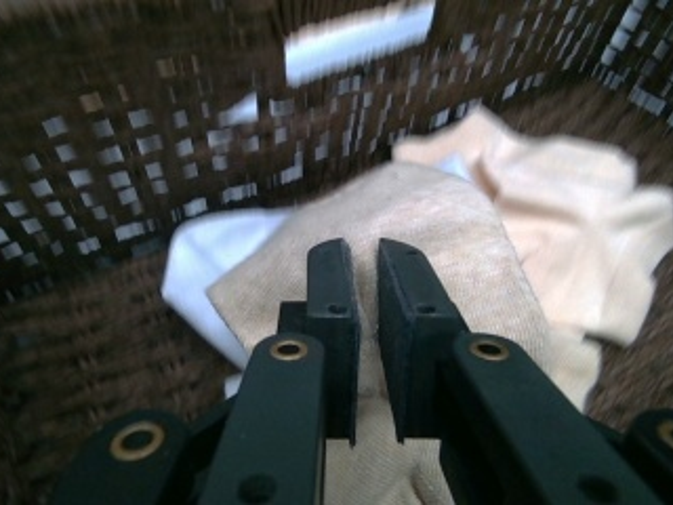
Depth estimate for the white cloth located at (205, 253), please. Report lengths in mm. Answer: roughly 192mm
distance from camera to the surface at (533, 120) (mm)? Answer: roughly 277mm
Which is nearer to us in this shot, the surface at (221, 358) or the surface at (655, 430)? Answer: the surface at (655, 430)
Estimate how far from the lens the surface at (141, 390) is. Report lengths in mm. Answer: roughly 174mm
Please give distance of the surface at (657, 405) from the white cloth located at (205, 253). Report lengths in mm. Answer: roughly 195mm
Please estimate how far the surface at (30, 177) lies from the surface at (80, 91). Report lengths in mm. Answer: roughly 39mm
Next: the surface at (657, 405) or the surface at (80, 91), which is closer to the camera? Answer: the surface at (80, 91)
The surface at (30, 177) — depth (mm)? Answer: roughly 159mm
